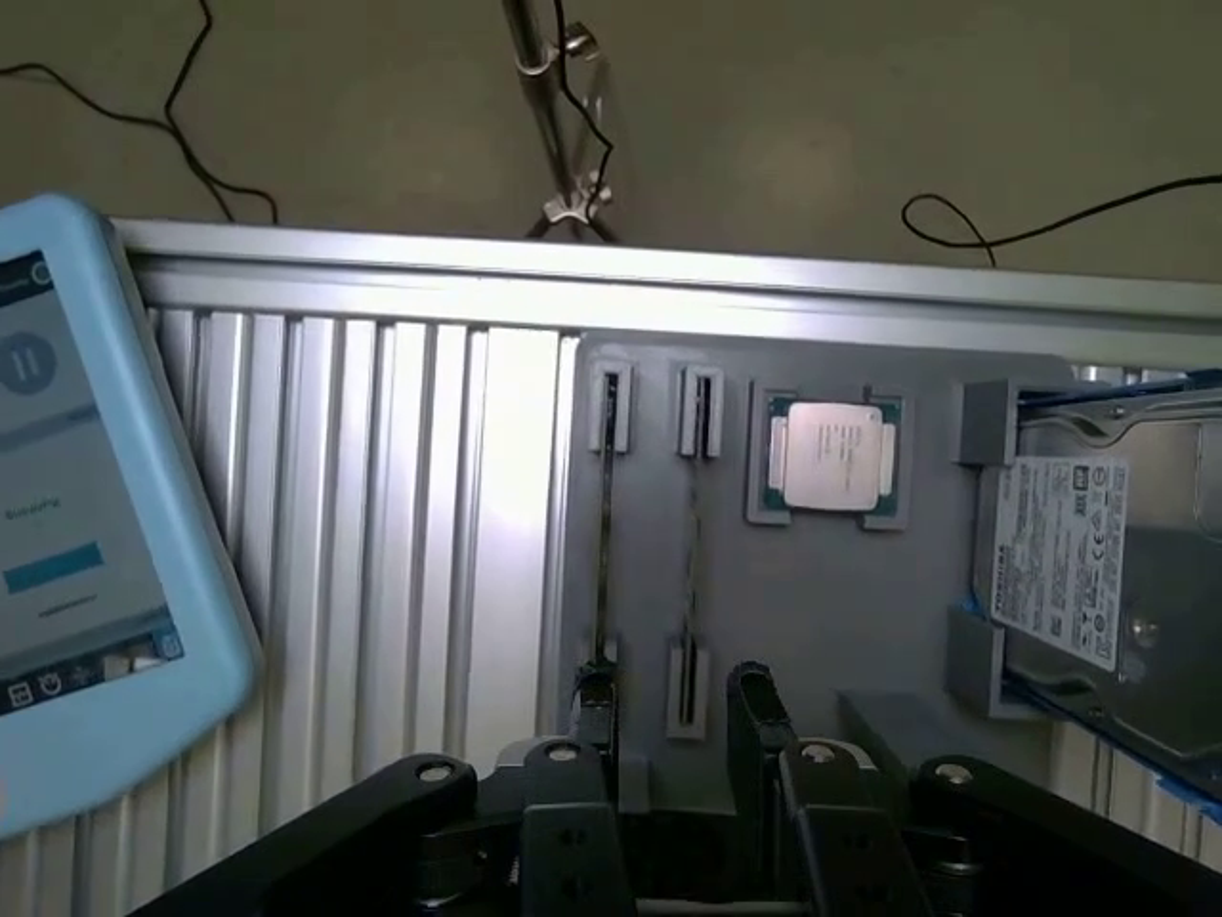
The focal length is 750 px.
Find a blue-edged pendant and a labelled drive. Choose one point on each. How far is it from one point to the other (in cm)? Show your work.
Blue-edged pendant: pixel (77, 514), depth ≈ 28.5 cm
Labelled drive: pixel (1058, 564), depth ≈ 24.3 cm
Gap across the image ≈ 35.0 cm
Depth gap = 28.5 − 24.3 = 4.2 cm
Total distance = √(gap across the image² + depth gap²) = √(35.0² + 4.2²) = 35.3 cm
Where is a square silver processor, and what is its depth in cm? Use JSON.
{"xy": [831, 459], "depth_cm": 29.5}
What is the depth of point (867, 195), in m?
1.175
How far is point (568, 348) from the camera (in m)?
0.325
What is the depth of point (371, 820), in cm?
8.7
